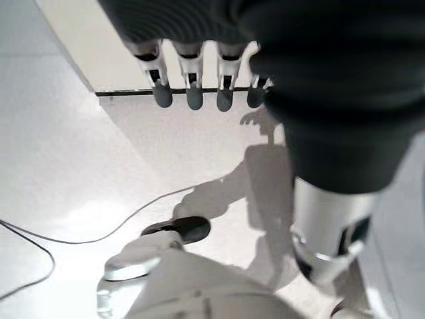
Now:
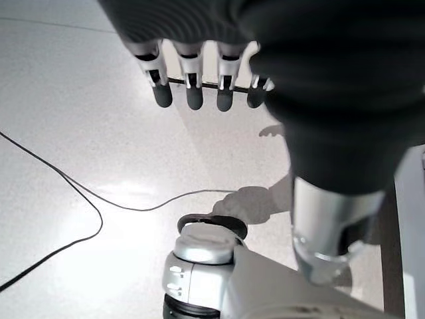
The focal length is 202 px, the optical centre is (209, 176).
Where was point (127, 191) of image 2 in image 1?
[77, 220]
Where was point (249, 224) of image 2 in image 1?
[211, 219]
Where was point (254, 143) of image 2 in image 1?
[200, 140]
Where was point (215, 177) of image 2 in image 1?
[169, 183]
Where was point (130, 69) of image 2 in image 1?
[52, 91]
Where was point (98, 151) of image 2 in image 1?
[34, 185]
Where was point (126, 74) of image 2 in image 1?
[49, 97]
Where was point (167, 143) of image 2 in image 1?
[110, 160]
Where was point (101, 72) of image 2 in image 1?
[19, 100]
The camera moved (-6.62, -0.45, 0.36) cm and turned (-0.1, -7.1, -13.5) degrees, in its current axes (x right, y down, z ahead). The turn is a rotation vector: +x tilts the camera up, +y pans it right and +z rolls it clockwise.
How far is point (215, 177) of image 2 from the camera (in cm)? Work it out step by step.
Match in image 1: (169, 183)
Lens distortion: small
With the camera's turn undone = (169, 183) rotated by (0.1, 7.1, 13.5) degrees = (194, 176)
Shift in x = 194 − 215 = -21 px
Pixels from centre = 194 − 209 = -15 px
Depth = (focal length × move right − pixels from centre × move ahead) / shift = (202 × (-6.62) − (-15) × 0.36) / (-21) = (-1337.24 − (-5.4)) / (-21) = -1331.84 / (-21) = 63.4 cm
